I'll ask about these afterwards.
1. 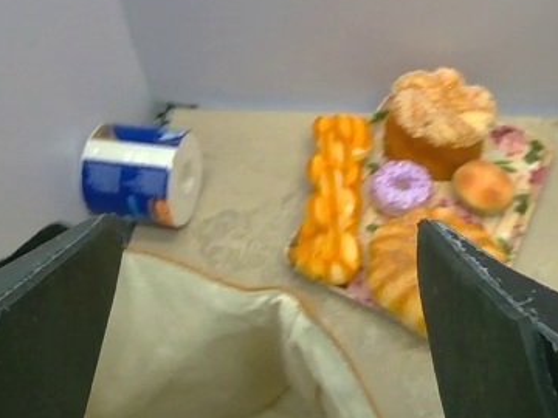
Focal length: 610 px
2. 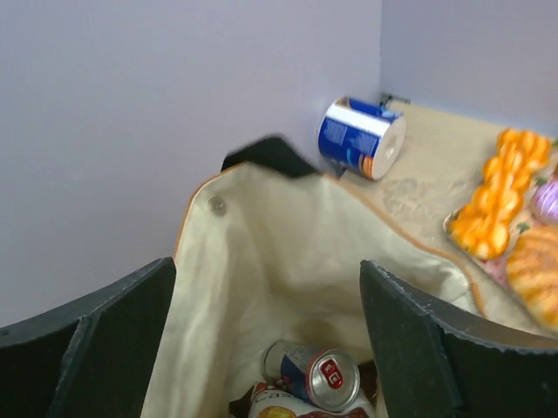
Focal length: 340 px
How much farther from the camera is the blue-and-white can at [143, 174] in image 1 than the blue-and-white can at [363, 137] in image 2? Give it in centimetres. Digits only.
12.7
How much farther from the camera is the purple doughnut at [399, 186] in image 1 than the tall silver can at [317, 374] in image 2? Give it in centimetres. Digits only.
35.9
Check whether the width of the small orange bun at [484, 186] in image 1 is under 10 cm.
Yes.
